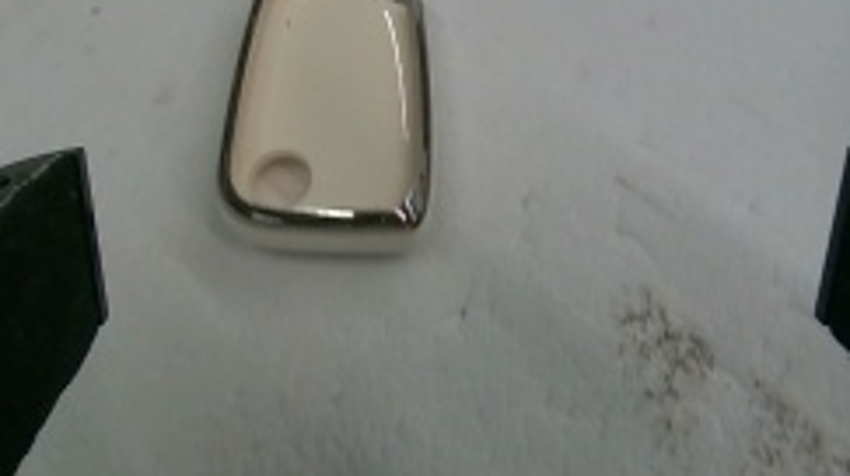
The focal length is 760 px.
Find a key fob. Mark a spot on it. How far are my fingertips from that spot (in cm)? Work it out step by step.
Where the fingertips would meet: pixel (437, 190), depth ≈ 11.2 cm
Key fob: pixel (323, 169), depth ≈ 14.4 cm
Ahead = object depth − fingertip depth = 14.4 − 11.2 = 3.2 cm
Right of the fingertips ≈ -1.9 cm
Down from the fingertips ≈ -0.2 cm
Total distance = √(ahead² + right² + down²) = √(3.2² + (-1.9)² + (-0.2)²) = 3.7 cm
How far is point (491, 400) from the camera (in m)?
0.131
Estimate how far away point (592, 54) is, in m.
0.168
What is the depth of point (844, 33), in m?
0.170
